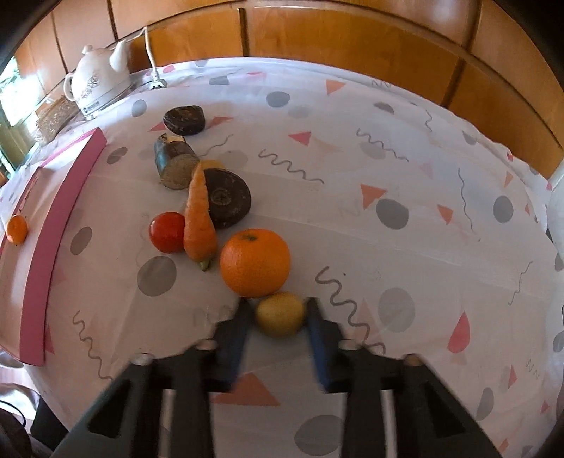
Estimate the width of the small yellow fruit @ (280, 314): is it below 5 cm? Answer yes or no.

Yes

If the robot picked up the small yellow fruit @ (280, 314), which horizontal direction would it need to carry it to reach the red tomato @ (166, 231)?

Left

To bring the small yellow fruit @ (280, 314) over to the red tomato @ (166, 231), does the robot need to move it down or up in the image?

Up

